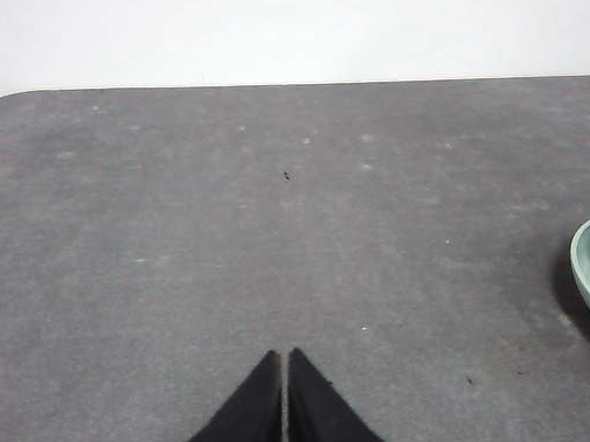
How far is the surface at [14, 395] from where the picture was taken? 25.9 cm or so.
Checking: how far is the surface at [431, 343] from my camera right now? Somewhere near 29.5 cm.
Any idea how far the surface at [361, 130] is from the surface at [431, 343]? Somewhere around 32.6 cm.
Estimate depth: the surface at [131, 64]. It's 67.3 cm away.
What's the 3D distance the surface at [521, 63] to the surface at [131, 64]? The distance is about 51.4 cm.
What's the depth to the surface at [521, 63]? Around 73.0 cm.
